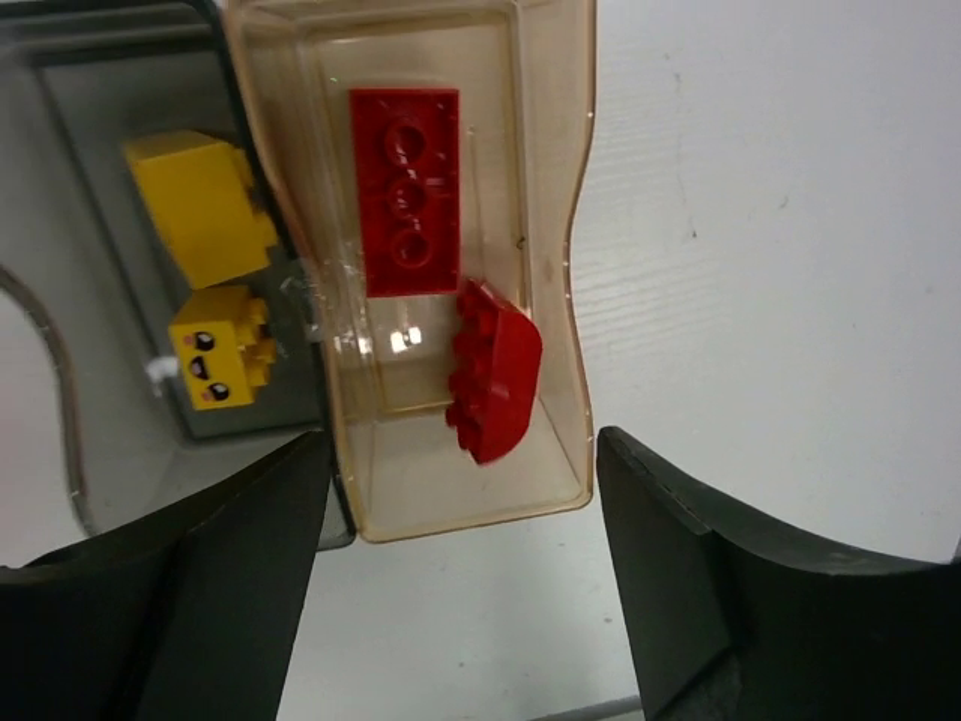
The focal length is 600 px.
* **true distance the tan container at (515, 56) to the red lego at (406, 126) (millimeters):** 50
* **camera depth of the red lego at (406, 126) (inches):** 6.7
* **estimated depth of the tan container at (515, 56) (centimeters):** 19.2
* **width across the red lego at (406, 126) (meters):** 0.031
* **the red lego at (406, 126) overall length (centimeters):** 6.1
